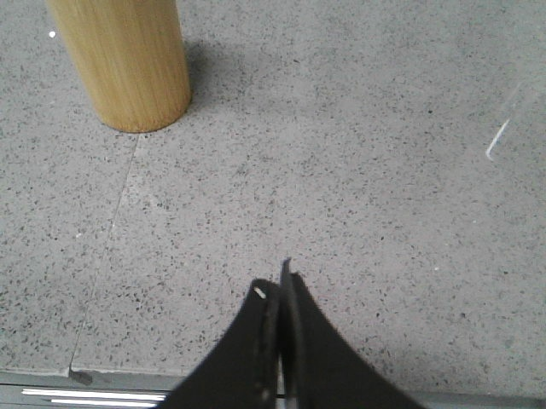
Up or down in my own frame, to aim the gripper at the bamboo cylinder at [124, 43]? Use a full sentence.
In gripper coordinates, pointing straight at the bamboo cylinder at [124, 43] requires the gripper to move up.
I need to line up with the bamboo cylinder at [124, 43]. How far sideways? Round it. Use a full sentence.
The lateral offset of the bamboo cylinder at [124, 43] from the gripper fingertips is 0.10 m left.
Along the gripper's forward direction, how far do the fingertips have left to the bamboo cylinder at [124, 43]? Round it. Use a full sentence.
Only counting the approach direction, the bamboo cylinder at [124, 43] is forward of the fingertip plane by 0.18 m.
